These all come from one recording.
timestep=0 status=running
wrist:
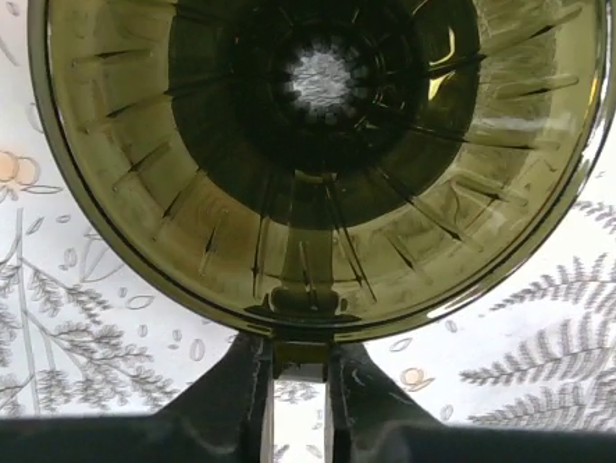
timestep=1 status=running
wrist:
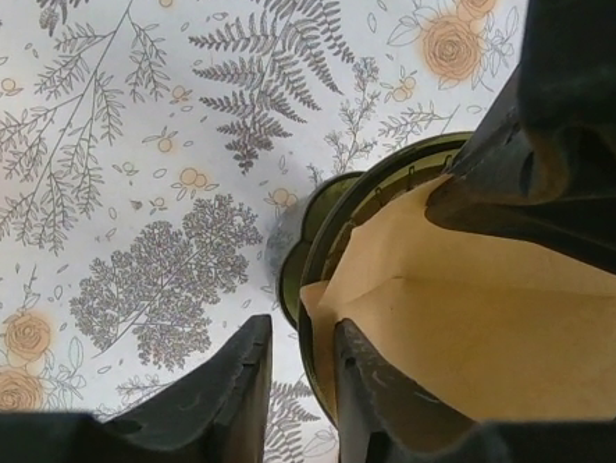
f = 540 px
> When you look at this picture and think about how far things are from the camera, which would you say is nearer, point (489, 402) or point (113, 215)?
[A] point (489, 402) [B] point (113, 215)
A
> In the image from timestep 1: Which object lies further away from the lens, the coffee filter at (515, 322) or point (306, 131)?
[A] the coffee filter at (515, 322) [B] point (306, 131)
B
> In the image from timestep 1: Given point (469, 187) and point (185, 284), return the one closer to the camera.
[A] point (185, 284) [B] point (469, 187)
B
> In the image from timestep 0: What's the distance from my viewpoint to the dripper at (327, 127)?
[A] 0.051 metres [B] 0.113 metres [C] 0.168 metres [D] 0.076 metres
C
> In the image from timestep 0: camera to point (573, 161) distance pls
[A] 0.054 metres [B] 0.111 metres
B
